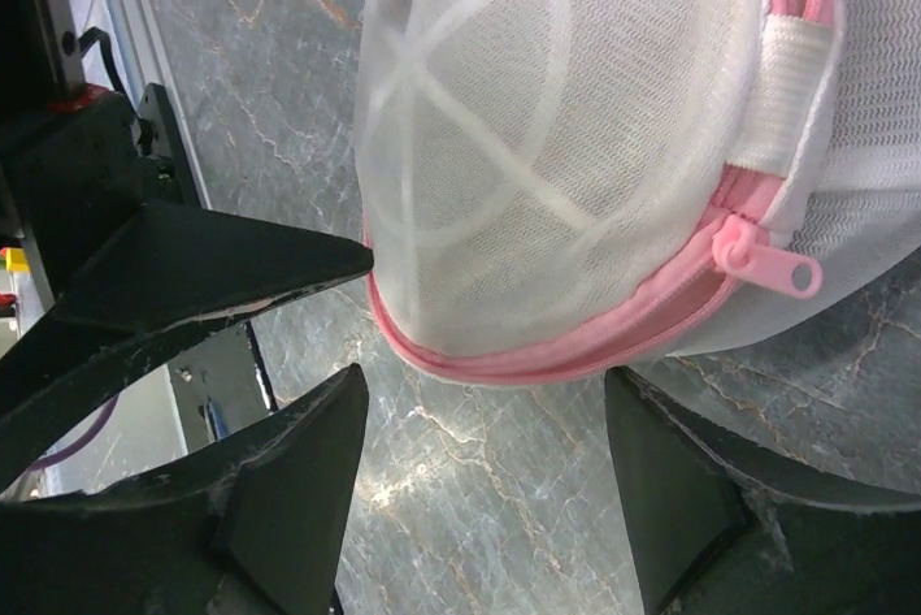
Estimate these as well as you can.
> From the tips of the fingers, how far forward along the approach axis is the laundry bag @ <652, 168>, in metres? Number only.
0.008
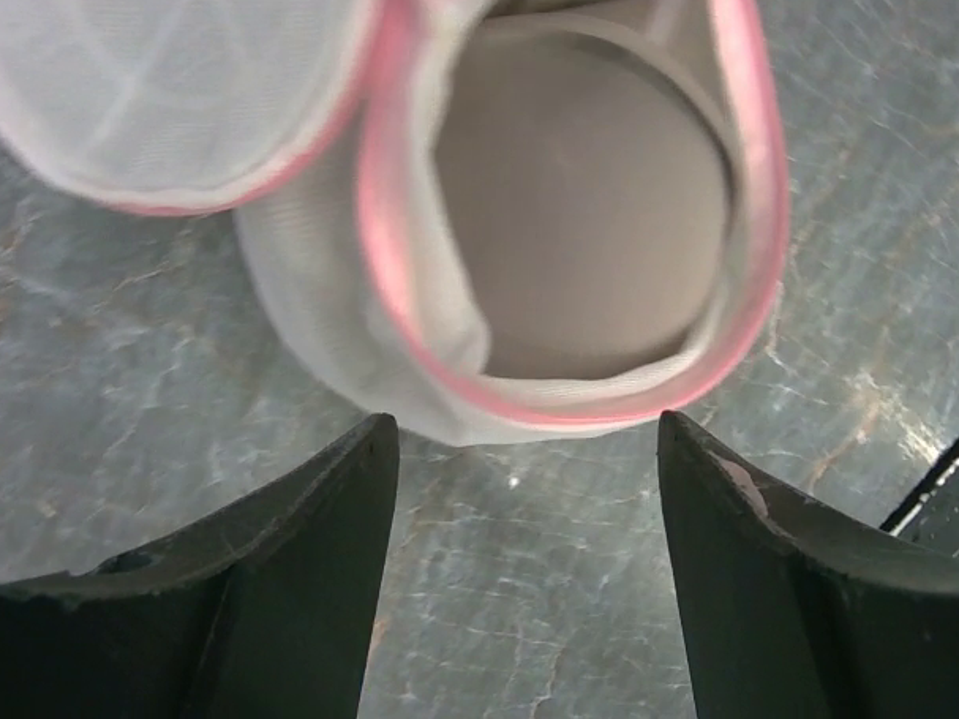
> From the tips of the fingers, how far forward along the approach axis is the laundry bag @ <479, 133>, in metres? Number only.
0.091
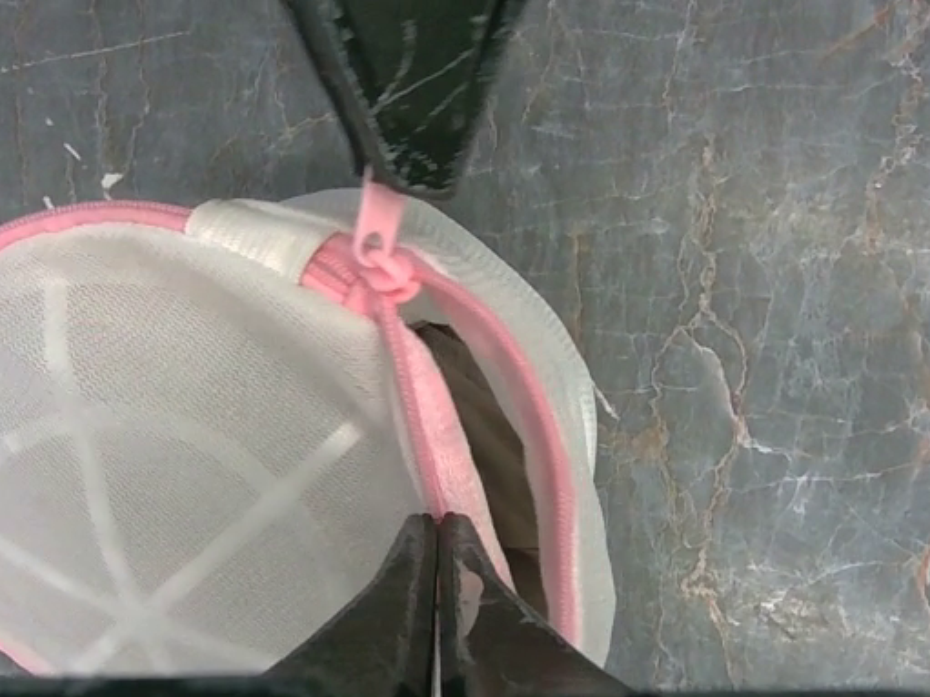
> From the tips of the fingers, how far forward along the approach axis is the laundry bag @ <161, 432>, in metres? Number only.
0.019
